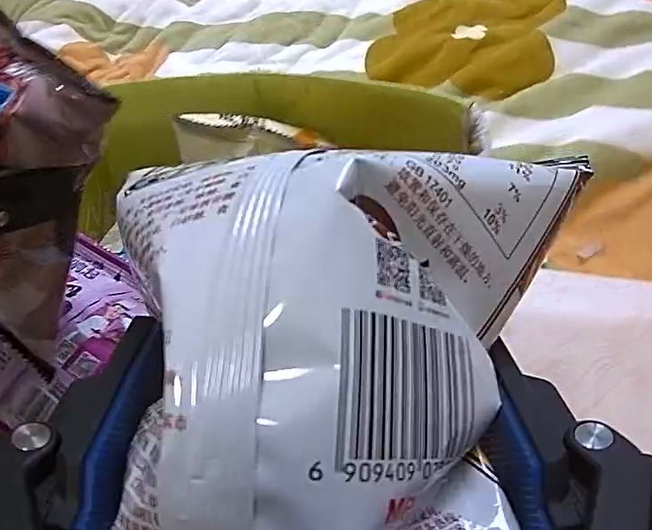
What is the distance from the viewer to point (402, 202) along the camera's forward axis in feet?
0.317

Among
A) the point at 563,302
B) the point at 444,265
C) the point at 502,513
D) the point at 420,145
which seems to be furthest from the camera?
the point at 563,302

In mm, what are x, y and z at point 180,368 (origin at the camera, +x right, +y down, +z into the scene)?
(-22, 16, 81)

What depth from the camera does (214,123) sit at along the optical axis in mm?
238

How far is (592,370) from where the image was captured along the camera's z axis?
0.285 meters

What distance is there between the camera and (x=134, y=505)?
75mm

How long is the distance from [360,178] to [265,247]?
0.070 feet

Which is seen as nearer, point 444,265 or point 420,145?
point 444,265

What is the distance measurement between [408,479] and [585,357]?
252 mm

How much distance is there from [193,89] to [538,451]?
286 mm

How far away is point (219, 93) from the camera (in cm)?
30.1

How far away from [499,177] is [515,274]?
2.0 cm

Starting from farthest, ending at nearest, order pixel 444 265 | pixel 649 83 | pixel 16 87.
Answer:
1. pixel 649 83
2. pixel 16 87
3. pixel 444 265

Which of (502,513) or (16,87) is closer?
(502,513)

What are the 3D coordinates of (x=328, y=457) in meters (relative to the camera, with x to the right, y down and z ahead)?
(0.001, 0.028, 0.076)

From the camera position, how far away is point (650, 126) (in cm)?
51.8

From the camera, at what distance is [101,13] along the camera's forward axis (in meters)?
0.845

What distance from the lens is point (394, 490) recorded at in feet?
0.256

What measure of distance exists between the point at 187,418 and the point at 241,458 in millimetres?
10

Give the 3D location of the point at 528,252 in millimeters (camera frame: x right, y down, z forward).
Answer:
(40, -2, 104)

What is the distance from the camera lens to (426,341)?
0.088 m

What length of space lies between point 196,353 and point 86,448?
0.077 feet
